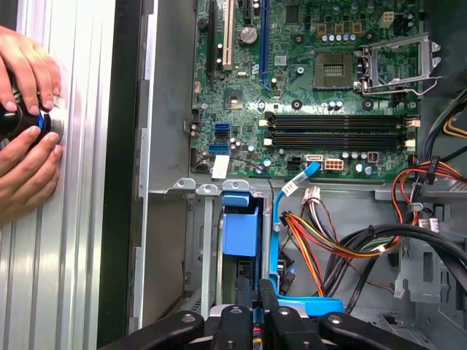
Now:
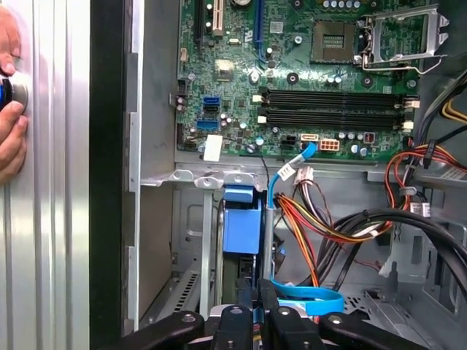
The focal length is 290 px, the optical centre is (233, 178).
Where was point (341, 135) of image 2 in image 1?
[344, 155]
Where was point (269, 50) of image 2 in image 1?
[274, 80]
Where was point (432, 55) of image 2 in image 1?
[427, 77]
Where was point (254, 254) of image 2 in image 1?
[252, 258]
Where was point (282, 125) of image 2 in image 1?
[288, 147]
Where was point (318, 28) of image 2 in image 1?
[318, 59]
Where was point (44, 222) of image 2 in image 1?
[70, 240]
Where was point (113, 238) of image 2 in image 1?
[122, 238]
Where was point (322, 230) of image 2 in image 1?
[328, 246]
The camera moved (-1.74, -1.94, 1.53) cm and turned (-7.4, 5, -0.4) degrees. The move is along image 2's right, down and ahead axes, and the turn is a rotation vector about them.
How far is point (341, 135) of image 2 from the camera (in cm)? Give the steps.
Match in image 1: (344, 155)
Lens distortion: small
With the camera's turn undone = (344, 155) rotated by (7.4, -5, 0.4) degrees = (318, 119)
Parallax in x = 318 − 341 = -23 px
Pixels from centre = 318 − 233 = 85 px
Depth = (focal length × move right − pixels from centre × move ahead) ÷ parallax = (290 × (-1.74) − 85 × 1.53) ÷ (-23) = (-504.6 − 130.05) ÷ (-23) = -634.65 ÷ (-23) = 27.6 cm
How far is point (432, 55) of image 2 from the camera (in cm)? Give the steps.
Match in image 1: (427, 77)
Lens distortion: small
With the camera's turn undone = (427, 77) rotated by (7.4, -5, 0.4) degrees = (402, 41)
Parallax in x = 402 − 432 = -30 px
Pixels from centre = 402 − 233 = 169 px
Depth = (focal length × move right − pixels from centre × move ahead) ÷ parallax = (290 × (-1.74) − 169 × 1.53) ÷ (-30) = (-504.6 − 258.57) ÷ (-30) = -763.17 ÷ (-30) = 25.4 cm
